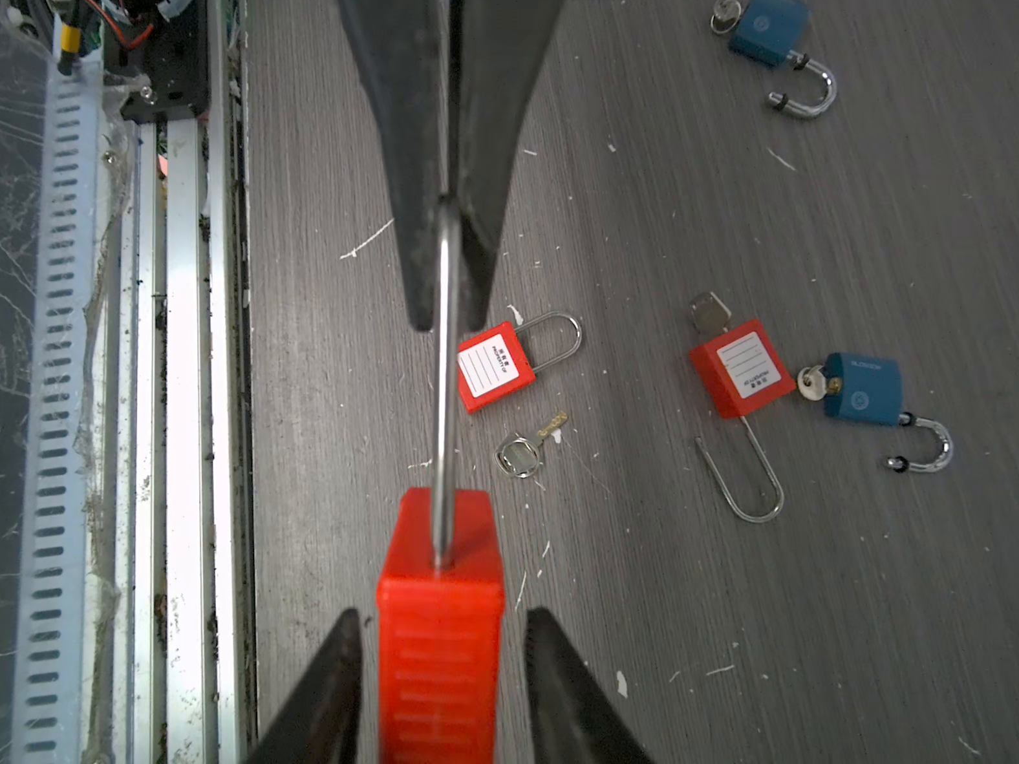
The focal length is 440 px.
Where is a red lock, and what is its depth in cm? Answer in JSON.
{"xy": [495, 369], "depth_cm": 26.1}
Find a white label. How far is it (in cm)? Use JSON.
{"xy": [745, 355], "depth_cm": 25.9}
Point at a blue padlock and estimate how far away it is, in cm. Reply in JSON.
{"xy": [857, 382], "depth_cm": 26.1}
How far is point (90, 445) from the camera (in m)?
0.27
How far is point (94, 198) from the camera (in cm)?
30.2
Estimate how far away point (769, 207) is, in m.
0.30
